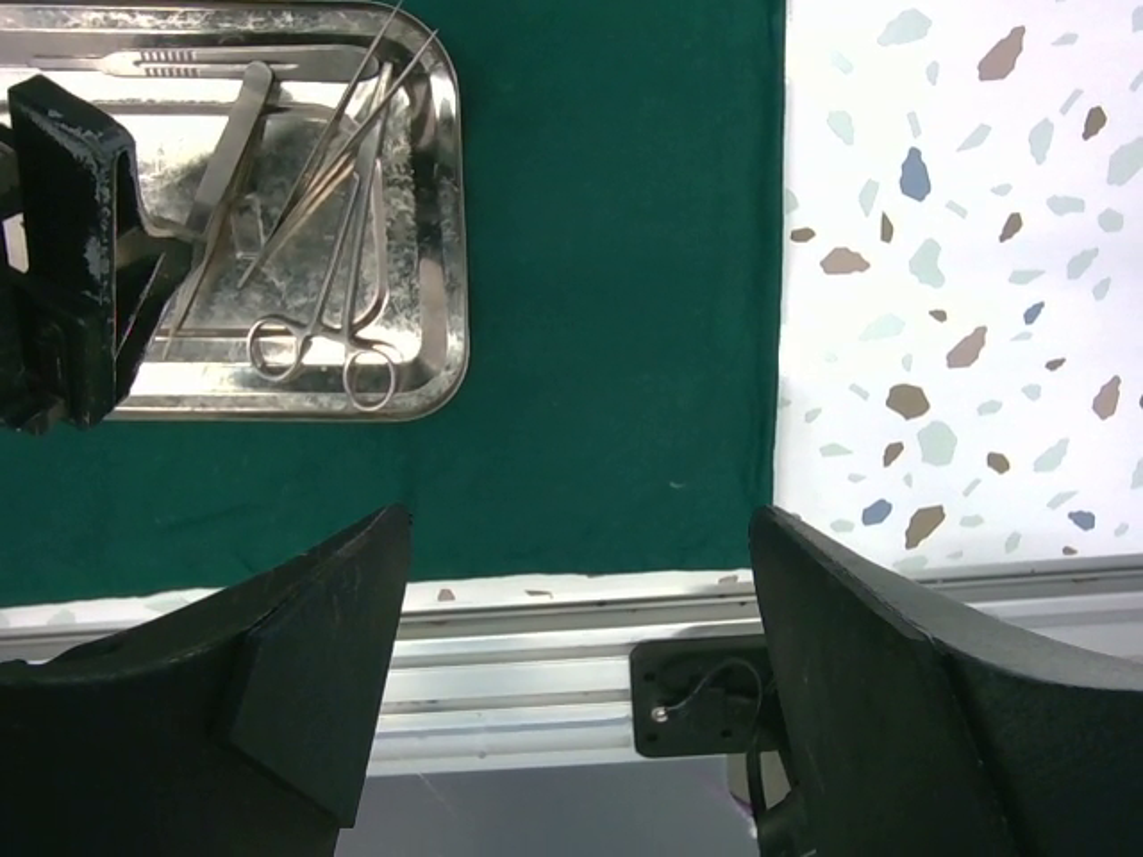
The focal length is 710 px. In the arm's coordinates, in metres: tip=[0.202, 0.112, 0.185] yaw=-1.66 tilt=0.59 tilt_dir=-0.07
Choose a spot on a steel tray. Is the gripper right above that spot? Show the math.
Steel tray: pixel (172, 115)
Going straight down, the gripper lands at: (587, 367)
Error right in the picture ≈ -0.167 m
Error up in the picture ≈ 0.106 m
Picture right, in the arm's axes = (cos(yaw), sin(yaw)) = (cos(-1.66), sin(-1.66)) = (-0.089, -0.996)
Picture up, in the arm's axes = (-sin(yaw), cos(yaw)) = (0.996, -0.089)
Move = error right × picture right + error up × picture up = -0.167 × (-0.089, -0.996) + 0.106 × (0.996, -0.089) = (0.120, 0.157) m
New position = tip + move = (0.202, 0.112) + (0.120, 0.157) = (0.322, 0.269) m
Distance to move = √(0.120² + 0.157²) = 0.198 m
Lined up (within 0.02 m)? 0.198 ≥ 0.02, so no
